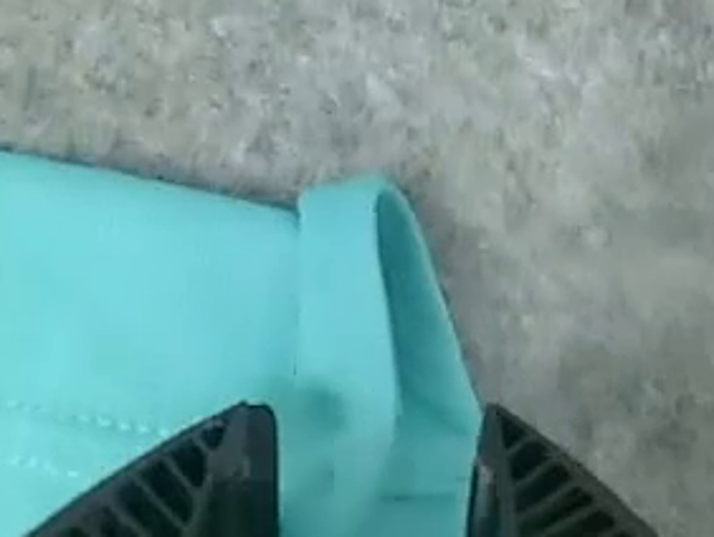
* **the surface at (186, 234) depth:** 14.5cm
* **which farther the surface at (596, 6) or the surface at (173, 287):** The surface at (596, 6)
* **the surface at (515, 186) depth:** 16.3cm
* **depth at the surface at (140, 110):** 16.1cm
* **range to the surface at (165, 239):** 14.5cm
